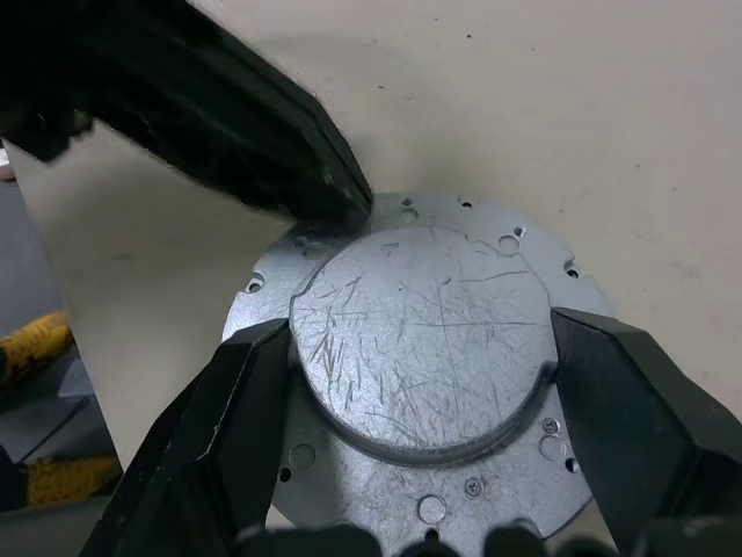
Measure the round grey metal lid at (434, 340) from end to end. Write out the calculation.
True size: about 5.3 cm
Edge pixels: (306, 374), (549, 310)
Size in the image = sqrt((549 - 306)^2 + (374 - 310)^2) = 251 px
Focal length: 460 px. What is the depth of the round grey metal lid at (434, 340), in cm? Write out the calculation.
Depth = focal length * true size / size in the image = 460 * 5.3 / 251 = 9.7 cm
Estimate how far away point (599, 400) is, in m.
0.08
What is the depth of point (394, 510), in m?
0.08
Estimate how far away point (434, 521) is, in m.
0.08
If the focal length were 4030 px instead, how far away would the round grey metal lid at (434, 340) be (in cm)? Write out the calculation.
Depth = focal length * true size / size in the image = 4030 * 5.3 / 251 = 85.1 cm
